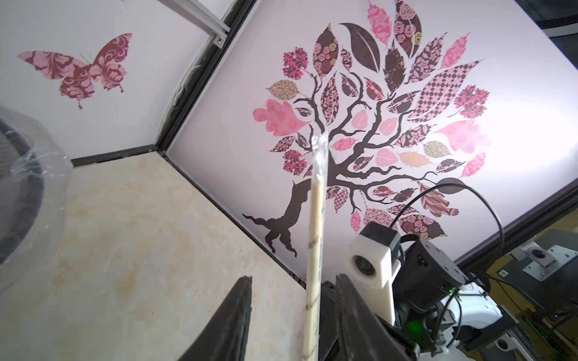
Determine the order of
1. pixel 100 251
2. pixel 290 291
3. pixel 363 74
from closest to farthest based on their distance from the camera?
pixel 100 251 < pixel 363 74 < pixel 290 291

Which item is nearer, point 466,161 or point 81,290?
point 81,290

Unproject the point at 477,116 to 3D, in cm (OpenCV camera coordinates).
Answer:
(54.4, -15.5, 58.9)

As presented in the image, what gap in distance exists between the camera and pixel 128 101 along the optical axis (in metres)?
0.530

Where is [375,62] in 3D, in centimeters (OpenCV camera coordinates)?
(25.4, -31.2, 60.9)

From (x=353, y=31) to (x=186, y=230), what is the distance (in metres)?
0.719

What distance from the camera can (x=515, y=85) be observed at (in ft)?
1.826

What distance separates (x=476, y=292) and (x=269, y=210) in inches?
23.22

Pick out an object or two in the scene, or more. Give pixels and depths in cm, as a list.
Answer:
- butterfly decal (79, 68): 39.3 cm

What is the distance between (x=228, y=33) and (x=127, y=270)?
25.25 inches

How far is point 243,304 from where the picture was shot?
0.080 m

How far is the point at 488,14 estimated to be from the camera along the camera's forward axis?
0.533 metres

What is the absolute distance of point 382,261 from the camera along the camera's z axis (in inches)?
6.45

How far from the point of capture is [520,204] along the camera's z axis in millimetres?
623

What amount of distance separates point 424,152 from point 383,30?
364 millimetres

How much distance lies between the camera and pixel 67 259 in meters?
0.344

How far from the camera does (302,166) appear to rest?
71.4cm

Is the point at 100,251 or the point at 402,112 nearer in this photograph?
the point at 100,251
